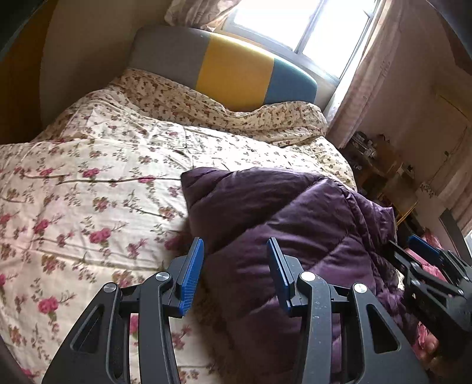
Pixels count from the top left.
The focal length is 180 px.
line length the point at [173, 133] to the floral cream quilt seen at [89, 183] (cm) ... 34.2
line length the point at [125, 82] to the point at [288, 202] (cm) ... 89.5
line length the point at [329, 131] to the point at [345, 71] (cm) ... 58.4
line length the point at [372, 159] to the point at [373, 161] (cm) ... 2.5
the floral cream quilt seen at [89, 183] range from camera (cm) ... 21.6
